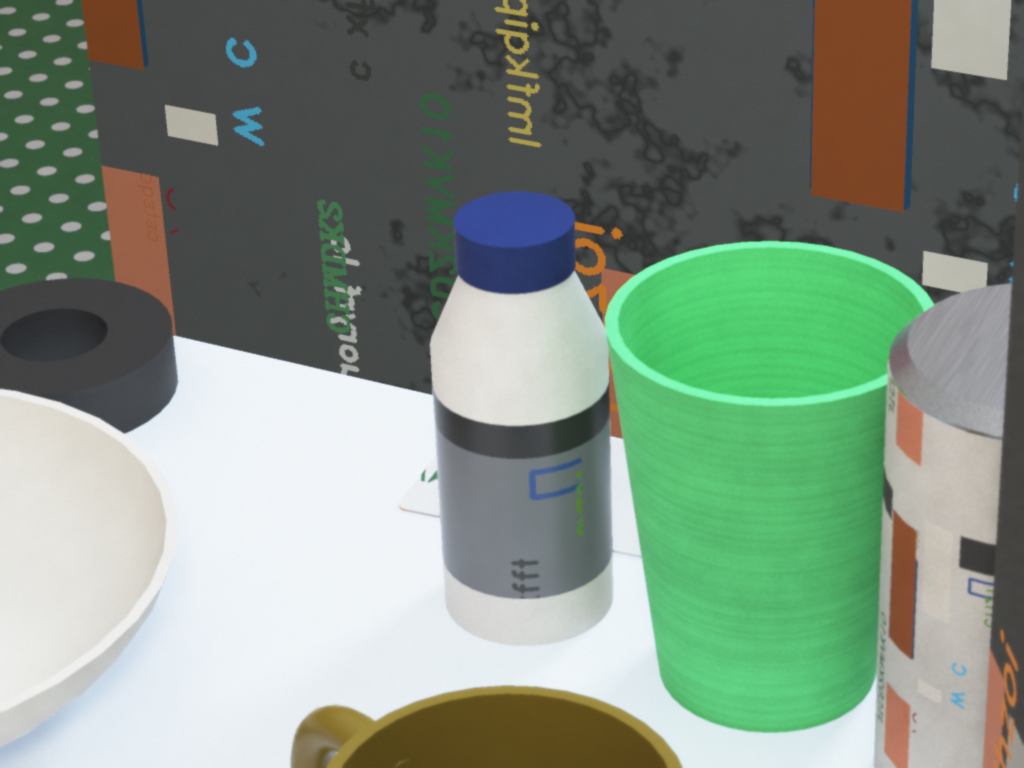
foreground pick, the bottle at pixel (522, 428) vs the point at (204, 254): bottle at pixel (522, 428)
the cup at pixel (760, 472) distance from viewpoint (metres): 0.664
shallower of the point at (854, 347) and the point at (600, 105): point at (854, 347)
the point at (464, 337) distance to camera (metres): 0.712
